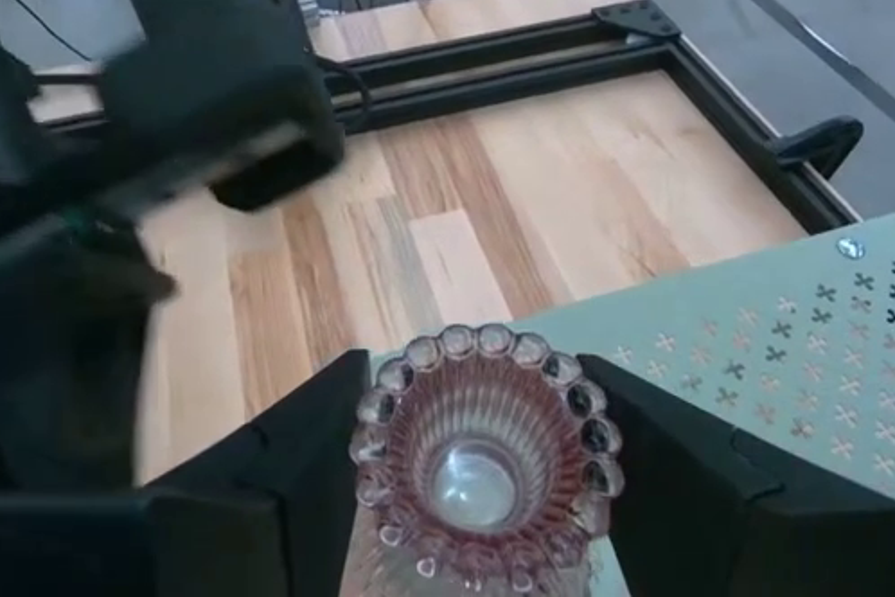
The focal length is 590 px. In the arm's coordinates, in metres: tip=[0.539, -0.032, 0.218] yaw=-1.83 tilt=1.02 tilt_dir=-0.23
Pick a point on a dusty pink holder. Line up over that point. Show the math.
Dusty pink holder: at (486, 441)
Going straight down, the gripper lands at: (475, 377)
Error right in the image: about 0.000 m
Error up in the image: about -0.016 m
Image right, in the arm's axes = (cos(yaw), sin(yaw)) = (cos(-1.83), sin(-1.83)) = (-0.256, -0.967)
Image up, in the arm's axes = (-sin(yaw), cos(yaw)) = (0.967, -0.256)
Move = error right * image right + error up * image up = 0.000 * (-0.256, -0.967) + (-0.016) * (0.967, -0.256) = (-0.015, 0.004) m
New position = tip + move = (0.539, -0.032) + (-0.015, 0.004) = (0.524, -0.028) m
Length of the move = sqrt((-0.015)^2 + 0.004^2) = 0.016 m
Lined up to begin with (within 0.02 m)? 0.016 < 0.02, so yes
